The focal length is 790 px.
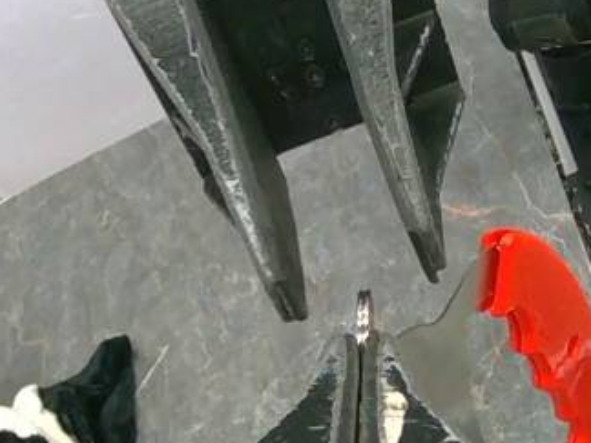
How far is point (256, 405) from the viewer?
0.615 metres

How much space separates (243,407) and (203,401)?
0.043 meters

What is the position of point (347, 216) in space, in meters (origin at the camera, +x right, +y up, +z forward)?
(0.047, 0.004, 0.692)

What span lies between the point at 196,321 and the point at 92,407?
113 mm

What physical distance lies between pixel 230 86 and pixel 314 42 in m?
0.035

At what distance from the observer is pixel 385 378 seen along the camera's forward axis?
0.388 ft

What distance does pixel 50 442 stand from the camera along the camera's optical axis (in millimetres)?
590

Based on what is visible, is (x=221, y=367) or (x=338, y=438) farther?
(x=221, y=367)

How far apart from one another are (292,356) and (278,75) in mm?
435

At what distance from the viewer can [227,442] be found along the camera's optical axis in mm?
609

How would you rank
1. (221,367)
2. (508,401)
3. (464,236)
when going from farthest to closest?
(221,367)
(464,236)
(508,401)

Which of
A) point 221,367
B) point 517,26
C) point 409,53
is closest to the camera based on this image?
point 409,53

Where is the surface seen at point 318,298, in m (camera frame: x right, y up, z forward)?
(0.020, -0.064, 0.650)

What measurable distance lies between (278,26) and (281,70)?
12mm

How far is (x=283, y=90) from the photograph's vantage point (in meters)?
0.219

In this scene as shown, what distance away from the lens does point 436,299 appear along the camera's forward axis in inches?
22.97

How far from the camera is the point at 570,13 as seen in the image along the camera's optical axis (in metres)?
0.515

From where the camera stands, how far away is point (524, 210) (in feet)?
1.937

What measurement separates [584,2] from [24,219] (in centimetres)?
72.8

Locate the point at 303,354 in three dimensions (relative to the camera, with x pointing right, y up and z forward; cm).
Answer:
(0.8, -10.6, 62.2)

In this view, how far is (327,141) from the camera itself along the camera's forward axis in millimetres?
770

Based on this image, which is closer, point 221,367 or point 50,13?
point 221,367

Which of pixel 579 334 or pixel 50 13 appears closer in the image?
pixel 579 334
